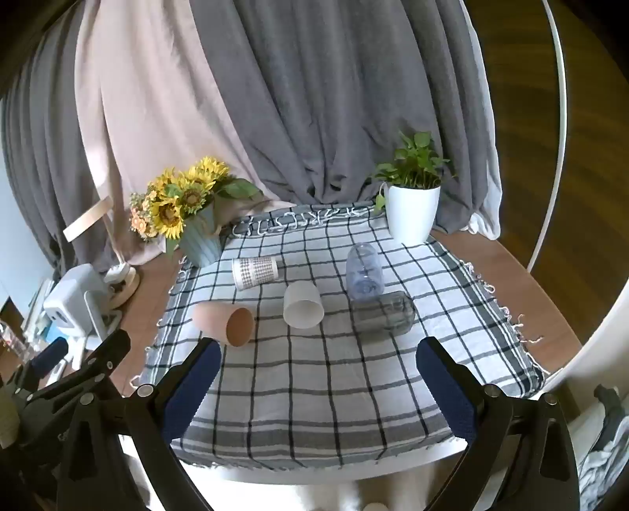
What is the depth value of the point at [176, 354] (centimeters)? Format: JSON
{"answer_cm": 39.2}
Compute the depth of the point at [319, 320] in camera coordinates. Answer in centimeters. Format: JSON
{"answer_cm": 41.3}
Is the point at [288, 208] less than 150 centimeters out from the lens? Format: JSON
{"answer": true}
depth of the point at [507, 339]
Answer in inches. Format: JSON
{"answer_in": 12.5}
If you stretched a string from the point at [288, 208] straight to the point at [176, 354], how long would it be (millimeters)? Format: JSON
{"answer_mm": 502}
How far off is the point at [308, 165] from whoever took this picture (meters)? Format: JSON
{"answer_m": 0.618}
